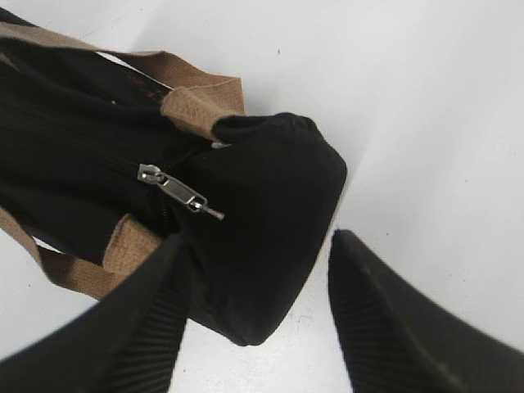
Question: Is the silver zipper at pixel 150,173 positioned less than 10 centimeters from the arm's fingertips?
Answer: yes

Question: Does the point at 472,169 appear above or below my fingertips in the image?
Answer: above

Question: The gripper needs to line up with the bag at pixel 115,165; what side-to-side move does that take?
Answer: 6.0 centimeters left

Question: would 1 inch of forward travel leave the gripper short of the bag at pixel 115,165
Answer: yes

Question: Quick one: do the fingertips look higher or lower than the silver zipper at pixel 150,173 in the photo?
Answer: lower

